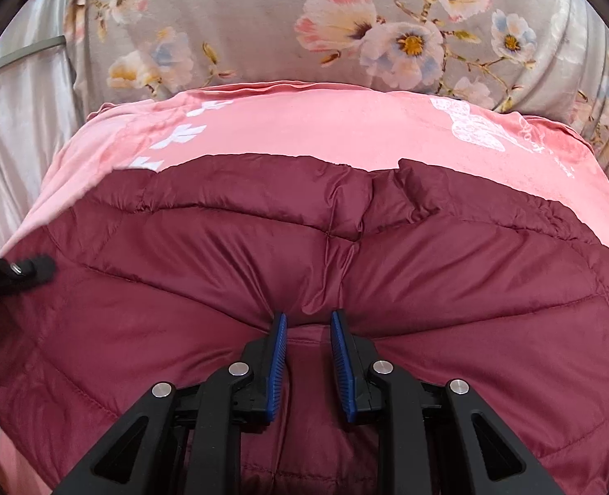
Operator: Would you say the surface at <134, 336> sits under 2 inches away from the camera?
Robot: no
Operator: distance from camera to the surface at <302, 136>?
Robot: I'd say 14 inches.
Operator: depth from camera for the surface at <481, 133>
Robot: 14 inches from the camera.
